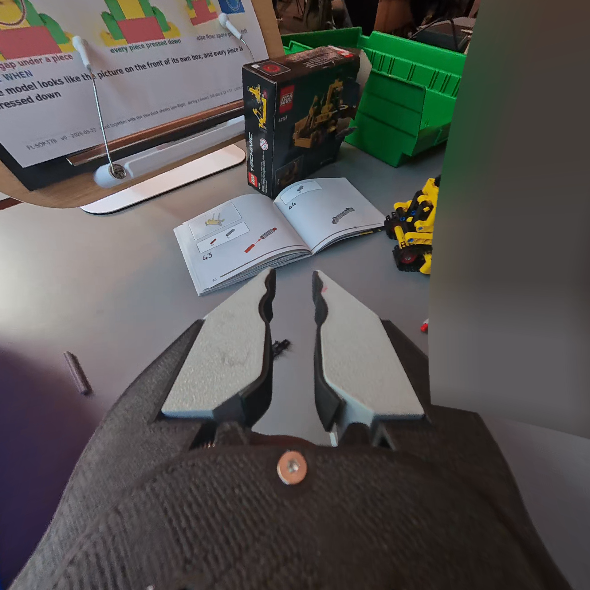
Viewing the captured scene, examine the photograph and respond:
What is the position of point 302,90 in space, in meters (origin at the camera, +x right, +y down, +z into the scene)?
(0.007, -0.202, 0.244)

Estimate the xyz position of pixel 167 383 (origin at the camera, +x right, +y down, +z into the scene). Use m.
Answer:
(-0.036, 0.025, 0.071)

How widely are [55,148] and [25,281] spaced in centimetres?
12.3

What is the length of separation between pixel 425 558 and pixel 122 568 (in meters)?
0.047

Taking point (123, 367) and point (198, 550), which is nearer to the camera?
point (198, 550)

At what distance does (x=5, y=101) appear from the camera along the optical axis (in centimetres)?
16.8

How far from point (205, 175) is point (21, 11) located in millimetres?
182

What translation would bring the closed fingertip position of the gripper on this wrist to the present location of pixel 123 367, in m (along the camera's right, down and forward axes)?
(-0.129, 0.070, 0.034)

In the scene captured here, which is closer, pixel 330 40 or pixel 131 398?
pixel 131 398

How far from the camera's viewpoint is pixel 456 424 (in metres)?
0.061

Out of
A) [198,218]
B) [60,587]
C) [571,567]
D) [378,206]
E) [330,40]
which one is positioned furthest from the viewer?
[330,40]

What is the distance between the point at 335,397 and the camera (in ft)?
0.224

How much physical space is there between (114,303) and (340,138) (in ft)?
1.124

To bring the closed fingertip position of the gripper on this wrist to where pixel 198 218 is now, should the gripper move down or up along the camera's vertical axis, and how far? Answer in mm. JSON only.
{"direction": "up", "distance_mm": 69}

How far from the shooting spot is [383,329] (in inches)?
3.56

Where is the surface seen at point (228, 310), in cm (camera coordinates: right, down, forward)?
(-2.7, 0.6, 9.9)

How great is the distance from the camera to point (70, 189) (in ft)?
0.660

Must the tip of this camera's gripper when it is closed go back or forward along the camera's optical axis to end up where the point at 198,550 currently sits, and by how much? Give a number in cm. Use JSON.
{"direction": "back", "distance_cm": 11.2}

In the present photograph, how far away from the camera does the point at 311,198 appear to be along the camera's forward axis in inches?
11.53

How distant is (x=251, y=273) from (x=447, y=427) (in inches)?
8.06

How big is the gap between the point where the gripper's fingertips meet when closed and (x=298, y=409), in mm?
100

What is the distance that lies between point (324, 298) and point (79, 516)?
0.089 m

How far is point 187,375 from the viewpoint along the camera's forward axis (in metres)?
0.073

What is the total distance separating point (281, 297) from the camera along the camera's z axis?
0.232m

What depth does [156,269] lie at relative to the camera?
0.243 m

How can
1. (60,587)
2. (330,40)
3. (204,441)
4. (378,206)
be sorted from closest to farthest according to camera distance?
(60,587)
(204,441)
(378,206)
(330,40)

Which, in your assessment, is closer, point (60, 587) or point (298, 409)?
point (60, 587)
